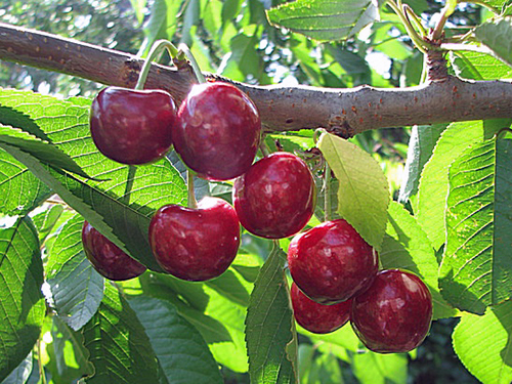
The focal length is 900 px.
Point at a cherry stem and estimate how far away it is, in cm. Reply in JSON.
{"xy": [327, 193], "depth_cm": 26.6}
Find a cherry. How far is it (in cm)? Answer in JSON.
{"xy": [217, 131], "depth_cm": 23.4}
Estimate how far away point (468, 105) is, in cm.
29.8
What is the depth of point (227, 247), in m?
0.252
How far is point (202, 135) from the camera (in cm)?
23.3
